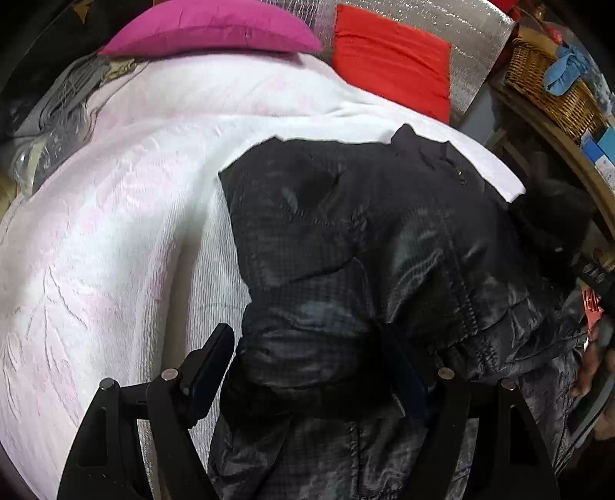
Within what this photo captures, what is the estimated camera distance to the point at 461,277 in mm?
119

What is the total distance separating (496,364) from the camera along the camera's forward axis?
0.096 meters

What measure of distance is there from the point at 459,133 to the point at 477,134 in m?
0.487

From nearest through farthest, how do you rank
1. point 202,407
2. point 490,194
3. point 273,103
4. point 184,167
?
point 202,407 → point 184,167 → point 490,194 → point 273,103

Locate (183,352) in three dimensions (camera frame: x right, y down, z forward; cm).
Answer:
(-7.7, 5.5, 12.4)

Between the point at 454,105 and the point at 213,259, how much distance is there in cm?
101.9

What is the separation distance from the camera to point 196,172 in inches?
7.85

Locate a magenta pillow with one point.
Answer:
(211, 28)

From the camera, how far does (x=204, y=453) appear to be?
94mm

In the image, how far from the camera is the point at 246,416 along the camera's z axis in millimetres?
100

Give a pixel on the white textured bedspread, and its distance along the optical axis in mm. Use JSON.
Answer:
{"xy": [115, 230], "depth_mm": 152}

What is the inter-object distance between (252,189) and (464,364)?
179mm

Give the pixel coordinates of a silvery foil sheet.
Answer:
[441, 23]

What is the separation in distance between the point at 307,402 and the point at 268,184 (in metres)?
0.140

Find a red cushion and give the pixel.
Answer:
[391, 62]

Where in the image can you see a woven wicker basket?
[569, 107]

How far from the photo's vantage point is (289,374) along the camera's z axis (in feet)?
0.336

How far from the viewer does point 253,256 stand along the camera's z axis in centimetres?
13.5

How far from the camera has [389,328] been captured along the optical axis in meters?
0.105

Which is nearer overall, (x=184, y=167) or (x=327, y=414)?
(x=327, y=414)

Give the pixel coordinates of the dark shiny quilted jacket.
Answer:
(365, 239)

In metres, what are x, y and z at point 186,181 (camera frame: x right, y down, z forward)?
(-0.113, -0.077, 0.190)

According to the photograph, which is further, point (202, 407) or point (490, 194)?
point (490, 194)
